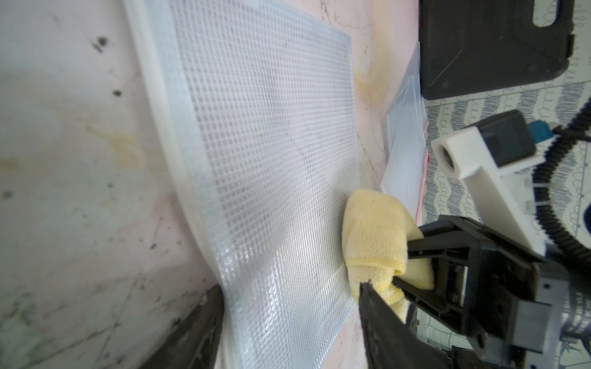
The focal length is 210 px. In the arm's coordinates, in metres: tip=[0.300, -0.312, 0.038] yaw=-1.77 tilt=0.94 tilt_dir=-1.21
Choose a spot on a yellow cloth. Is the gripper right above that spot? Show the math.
Yellow cloth: at (378, 223)
Going straight down, the gripper lands at: (260, 281)
Offset right in the image ≈ 0.083 m
Offset up in the image ≈ 0.020 m
Image right, in the arm's axes = (cos(yaw), sin(yaw)) = (cos(-1.77), sin(-1.77)) = (-0.198, -0.980)
Image up, in the arm's axes = (-sin(yaw), cos(yaw)) = (0.980, -0.198)
Move = offset right × image right + offset up × image up = 0.083 × (-0.198, -0.980) + 0.020 × (0.980, -0.198) = (0.003, -0.085) m
New position = tip + move = (0.300, -0.312) + (0.003, -0.085) = (0.303, -0.397) m
Distance to move = √(0.003² + (-0.085)²) = 0.085 m
Lined up (within 0.02 m)? 0.085 ≥ 0.02, so no
